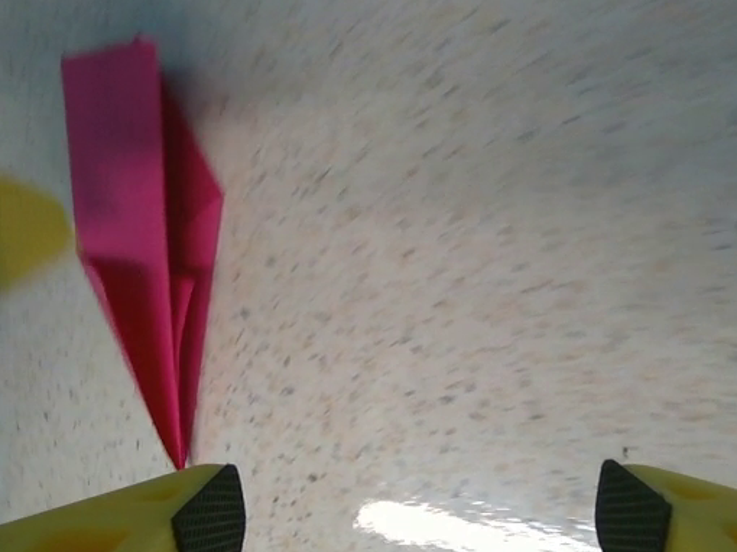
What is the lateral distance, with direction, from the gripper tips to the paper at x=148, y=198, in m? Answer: 0.115 meters left
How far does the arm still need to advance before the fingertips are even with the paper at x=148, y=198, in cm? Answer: 16.3 centimeters
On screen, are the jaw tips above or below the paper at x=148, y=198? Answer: below
